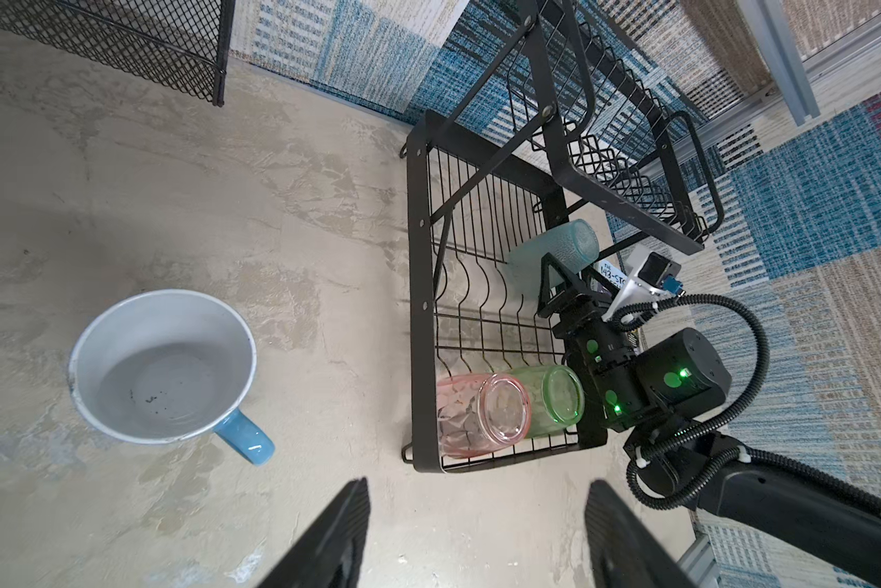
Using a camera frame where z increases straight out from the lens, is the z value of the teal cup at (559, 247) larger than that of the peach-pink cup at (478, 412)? Yes.
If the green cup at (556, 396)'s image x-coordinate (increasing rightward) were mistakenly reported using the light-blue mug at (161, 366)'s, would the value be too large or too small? Too small.
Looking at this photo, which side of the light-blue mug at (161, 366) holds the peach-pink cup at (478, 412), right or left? Right.
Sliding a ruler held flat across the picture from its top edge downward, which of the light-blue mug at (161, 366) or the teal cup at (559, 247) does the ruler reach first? The teal cup.
